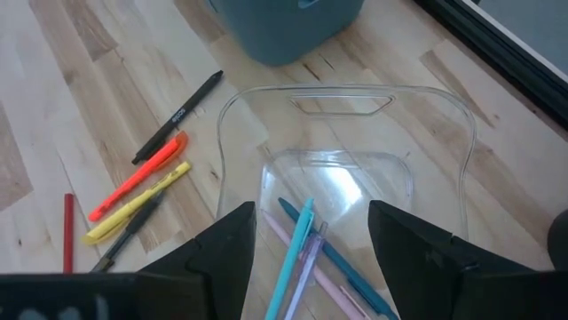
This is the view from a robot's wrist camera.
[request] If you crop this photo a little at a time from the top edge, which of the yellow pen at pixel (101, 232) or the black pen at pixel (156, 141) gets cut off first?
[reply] the black pen
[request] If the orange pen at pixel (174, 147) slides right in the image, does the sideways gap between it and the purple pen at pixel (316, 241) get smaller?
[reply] yes
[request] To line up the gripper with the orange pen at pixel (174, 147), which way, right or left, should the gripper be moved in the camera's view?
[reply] left
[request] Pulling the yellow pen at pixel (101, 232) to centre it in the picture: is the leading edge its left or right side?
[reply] right
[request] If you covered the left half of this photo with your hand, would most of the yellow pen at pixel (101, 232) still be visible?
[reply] no
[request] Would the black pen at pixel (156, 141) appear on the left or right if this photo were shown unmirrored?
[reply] left
